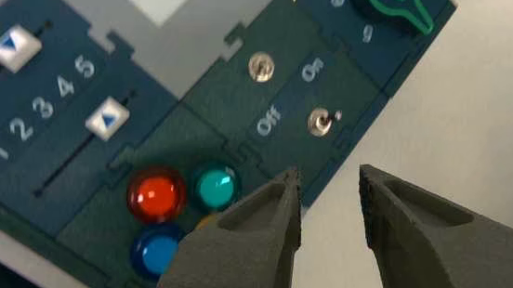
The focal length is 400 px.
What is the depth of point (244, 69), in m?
0.258
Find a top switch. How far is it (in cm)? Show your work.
Position in the image: (16, 47)
Edges: (0, 63), (31, 33)
Size in the image = sqrt((31 - 0)^2 + (63 - 33)^2) = 43 px
Actual size: about 2.1 cm
Depth = focal length * actual size / size in the image = 400 * 2.1 / 43 = 19.5 cm
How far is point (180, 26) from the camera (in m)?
0.245
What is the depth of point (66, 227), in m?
0.218
